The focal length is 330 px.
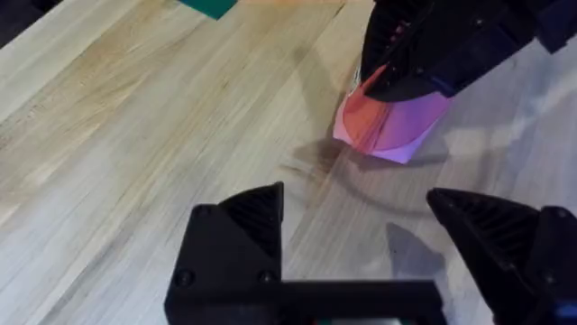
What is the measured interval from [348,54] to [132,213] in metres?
0.283

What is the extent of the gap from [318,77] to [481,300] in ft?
0.848

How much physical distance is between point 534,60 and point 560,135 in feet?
0.322

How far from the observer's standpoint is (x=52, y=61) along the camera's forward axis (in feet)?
1.245

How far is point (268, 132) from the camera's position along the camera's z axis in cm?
33.3

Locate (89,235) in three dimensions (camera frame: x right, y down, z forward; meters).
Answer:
(-0.173, 0.061, 0.289)

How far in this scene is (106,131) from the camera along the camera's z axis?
1.104ft

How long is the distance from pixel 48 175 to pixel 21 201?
1.24 inches

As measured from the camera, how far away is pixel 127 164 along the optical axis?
319 millimetres

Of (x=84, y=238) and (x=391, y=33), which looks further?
(x=84, y=238)

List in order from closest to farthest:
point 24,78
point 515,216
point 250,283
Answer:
point 250,283 < point 515,216 < point 24,78

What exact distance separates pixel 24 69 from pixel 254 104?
0.885 feet

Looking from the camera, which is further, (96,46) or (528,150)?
(96,46)

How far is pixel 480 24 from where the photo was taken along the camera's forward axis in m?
0.160

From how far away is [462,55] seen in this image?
17.1 centimetres

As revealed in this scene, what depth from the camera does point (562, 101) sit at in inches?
13.62

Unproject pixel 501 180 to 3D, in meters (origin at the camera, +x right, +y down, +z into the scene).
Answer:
(0.202, 0.013, 0.307)

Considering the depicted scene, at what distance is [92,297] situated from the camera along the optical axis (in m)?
0.267

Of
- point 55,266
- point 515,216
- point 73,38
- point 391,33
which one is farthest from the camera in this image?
point 73,38

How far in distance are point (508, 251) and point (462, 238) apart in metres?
0.025

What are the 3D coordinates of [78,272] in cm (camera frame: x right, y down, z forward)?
(-17.4, 8.9, 27.6)

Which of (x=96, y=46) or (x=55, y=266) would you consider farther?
(x=96, y=46)

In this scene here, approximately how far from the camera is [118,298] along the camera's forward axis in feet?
0.873
